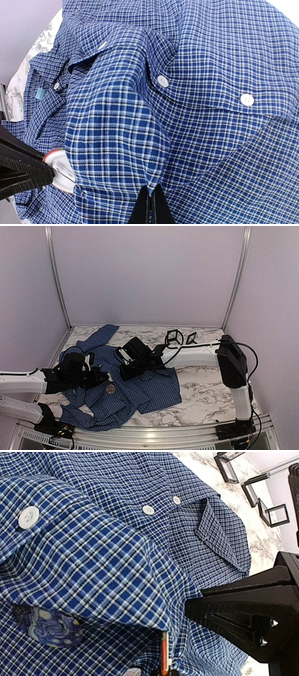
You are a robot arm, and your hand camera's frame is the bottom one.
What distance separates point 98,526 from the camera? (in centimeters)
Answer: roughly 9.7 cm
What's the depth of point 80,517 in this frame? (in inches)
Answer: roughly 3.8 in
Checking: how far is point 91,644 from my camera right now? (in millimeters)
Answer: roughly 115 mm
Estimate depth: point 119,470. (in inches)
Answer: roughly 8.1 in
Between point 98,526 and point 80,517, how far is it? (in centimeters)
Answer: roughly 1.1 cm
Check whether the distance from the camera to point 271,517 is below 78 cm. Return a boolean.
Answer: true
